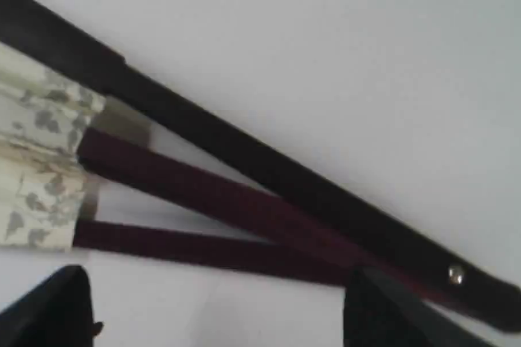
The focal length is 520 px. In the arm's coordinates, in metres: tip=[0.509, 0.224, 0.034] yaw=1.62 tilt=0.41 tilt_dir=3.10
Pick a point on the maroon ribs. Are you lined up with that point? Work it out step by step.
Maroon ribs: pixel (212, 200)
Where the gripper would land: (210, 275)
Offset right in the picture ≈ -0.001 m
Offset up in the picture ≈ 0.024 m
Picture right, in the arm's axes = (cos(yaw), sin(yaw)) = (cos(1.62), sin(1.62)) = (-0.049, 0.999)
Picture up, in the arm's axes = (-sin(yaw), cos(yaw)) = (-0.999, -0.049)
Move = offset right · picture right + offset up · picture up = -0.001 · (-0.049, 0.999) + 0.024 · (-0.999, -0.049) = (-0.024, -0.002) m
New position = tip + move = (0.509, 0.224) + (-0.024, -0.002) = (0.485, 0.222) m
Distance to move = √((-0.024)² + (-0.002)²) = 0.024 m
Lined up (within 0.02 m)? 0.024 ≥ 0.02, so no
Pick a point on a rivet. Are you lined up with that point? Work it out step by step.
Rivet: pixel (456, 274)
Where the gripper would land: (210, 275)
Offset right in the picture ≈ 0.069 m
Offset up in the picture ≈ 0.004 m
Picture right, in the arm's axes = (cos(yaw), sin(yaw)) = (cos(1.62), sin(1.62)) = (-0.049, 0.999)
Picture up, in the arm's axes = (-sin(yaw), cos(yaw)) = (-0.999, -0.049)
Move = offset right · picture right + offset up · picture up = 0.069 · (-0.049, 0.999) + 0.004 · (-0.999, -0.049) = (-0.007, 0.069) m
New position = tip + move = (0.509, 0.224) + (-0.007, 0.069) = (0.502, 0.293) m
Distance to move = √((-0.007)² + 0.069²) = 0.069 m
Lined up (within 0.02 m)? 0.069 ≥ 0.02, so no
